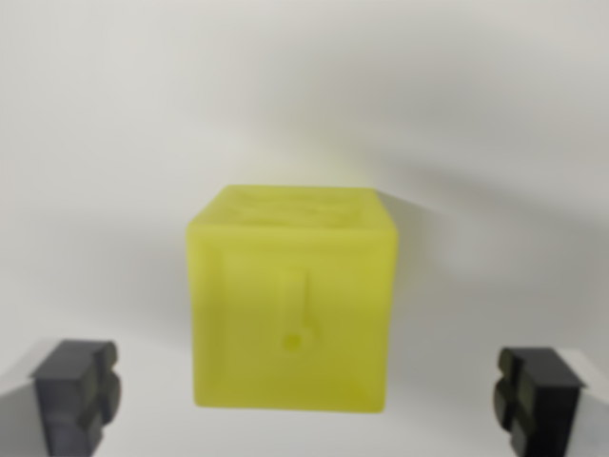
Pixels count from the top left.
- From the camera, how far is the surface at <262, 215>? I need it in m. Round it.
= 0.13
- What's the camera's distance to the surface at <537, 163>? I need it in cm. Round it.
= 16
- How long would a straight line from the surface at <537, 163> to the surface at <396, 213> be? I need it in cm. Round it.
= 5
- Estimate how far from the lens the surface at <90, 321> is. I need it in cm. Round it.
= 18
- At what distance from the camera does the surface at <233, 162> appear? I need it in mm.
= 166
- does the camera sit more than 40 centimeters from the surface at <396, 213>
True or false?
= false
